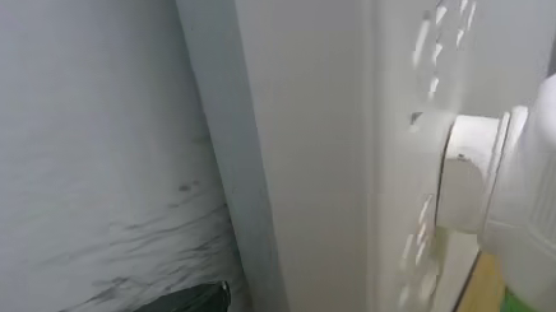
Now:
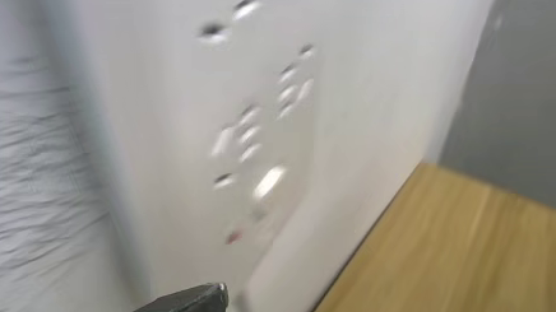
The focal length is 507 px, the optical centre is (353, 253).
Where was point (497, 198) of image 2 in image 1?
out of view
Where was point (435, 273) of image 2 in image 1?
out of view
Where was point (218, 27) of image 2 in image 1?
moved
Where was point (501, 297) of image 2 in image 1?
out of view
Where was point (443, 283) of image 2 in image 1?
out of view
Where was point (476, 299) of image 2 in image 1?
out of view
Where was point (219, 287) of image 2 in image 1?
on the gripper
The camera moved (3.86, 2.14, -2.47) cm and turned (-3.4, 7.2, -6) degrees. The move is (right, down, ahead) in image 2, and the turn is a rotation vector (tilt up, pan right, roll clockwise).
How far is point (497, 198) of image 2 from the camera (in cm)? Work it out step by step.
Match in image 1: out of view, so can't triangulate
Depth ≈ 59.4 cm
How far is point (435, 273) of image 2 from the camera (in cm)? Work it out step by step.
Match in image 1: out of view, so can't triangulate
Depth ≈ 46.0 cm
